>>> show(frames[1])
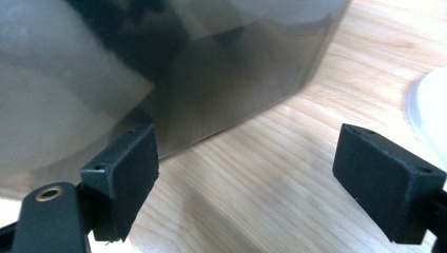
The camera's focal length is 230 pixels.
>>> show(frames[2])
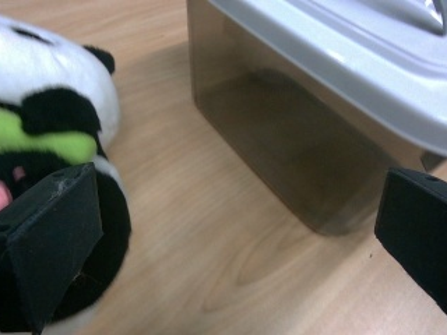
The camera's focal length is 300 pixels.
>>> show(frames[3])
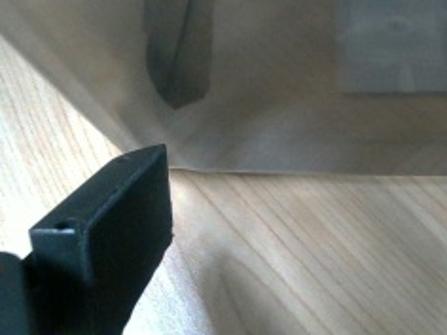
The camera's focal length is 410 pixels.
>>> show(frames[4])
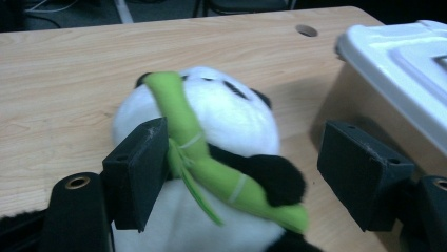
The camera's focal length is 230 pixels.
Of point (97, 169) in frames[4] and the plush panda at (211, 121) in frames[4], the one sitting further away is point (97, 169) in frames[4].
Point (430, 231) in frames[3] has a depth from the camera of 10.9 cm.
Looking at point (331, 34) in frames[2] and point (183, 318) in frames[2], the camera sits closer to point (331, 34) in frames[2].
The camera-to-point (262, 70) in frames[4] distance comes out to 37.0 cm.
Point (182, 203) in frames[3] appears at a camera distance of 13.0 cm.
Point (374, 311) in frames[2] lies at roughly 20.1 cm from the camera.
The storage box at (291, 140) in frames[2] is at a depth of 20.3 cm.
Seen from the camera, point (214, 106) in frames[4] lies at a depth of 15.9 cm.
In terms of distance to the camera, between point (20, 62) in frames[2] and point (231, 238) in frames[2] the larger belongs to point (231, 238) in frames[2].
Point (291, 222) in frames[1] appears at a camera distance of 11.3 cm.
